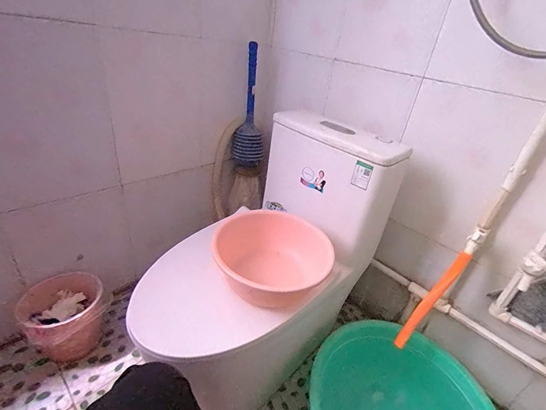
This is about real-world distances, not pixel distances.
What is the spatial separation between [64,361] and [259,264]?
2.315 ft

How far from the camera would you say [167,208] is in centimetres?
123.1

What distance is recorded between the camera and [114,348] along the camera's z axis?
0.973 metres

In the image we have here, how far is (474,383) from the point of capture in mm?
753

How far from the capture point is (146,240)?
4.229 ft

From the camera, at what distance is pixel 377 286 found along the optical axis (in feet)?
3.745

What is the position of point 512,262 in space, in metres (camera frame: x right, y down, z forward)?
(0.656, 0.156, 0.752)

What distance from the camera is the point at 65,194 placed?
93.1cm

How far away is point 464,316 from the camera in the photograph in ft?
2.868

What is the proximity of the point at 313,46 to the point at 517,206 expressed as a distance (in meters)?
0.809

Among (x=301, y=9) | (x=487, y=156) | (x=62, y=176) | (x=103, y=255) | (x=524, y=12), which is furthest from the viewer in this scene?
(x=103, y=255)

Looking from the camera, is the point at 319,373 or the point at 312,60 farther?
the point at 312,60

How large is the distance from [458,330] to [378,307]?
299mm

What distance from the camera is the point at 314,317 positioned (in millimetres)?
802

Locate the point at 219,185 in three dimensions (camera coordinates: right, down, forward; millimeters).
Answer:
(-235, -90, 1277)

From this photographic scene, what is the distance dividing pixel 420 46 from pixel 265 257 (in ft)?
2.395

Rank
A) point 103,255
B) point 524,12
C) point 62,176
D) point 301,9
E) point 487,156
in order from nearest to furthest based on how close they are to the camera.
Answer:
1. point 524,12
2. point 487,156
3. point 62,176
4. point 301,9
5. point 103,255

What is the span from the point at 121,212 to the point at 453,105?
3.879 feet

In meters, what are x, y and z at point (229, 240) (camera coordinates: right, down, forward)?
(-0.116, 0.095, 0.775)

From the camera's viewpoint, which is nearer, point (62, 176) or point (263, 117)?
point (62, 176)

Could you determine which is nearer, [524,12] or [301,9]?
[524,12]

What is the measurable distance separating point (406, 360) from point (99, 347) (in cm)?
96.3

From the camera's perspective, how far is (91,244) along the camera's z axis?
118.9 cm
